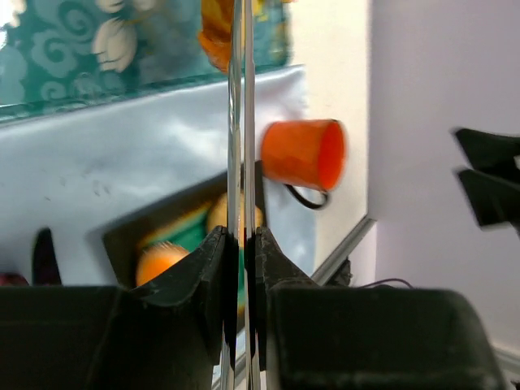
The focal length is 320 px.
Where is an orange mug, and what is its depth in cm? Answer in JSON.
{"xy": [304, 152], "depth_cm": 37.5}
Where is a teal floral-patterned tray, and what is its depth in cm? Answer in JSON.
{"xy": [73, 54], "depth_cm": 22.5}
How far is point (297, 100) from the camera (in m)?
0.446
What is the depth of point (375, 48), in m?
0.680
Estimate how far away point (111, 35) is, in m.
0.242
